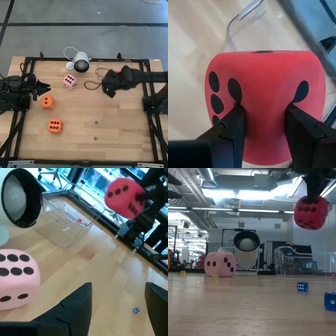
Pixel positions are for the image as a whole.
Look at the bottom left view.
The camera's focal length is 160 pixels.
What is the forward (approach-axis) distance from the jaw tips to the pink die near <6, 276>? I need it in cm. Leave out the unit.
Answer:
14.9
Should the hand be moved left or right to match up with the pink die near <6, 276>?
Answer:
left
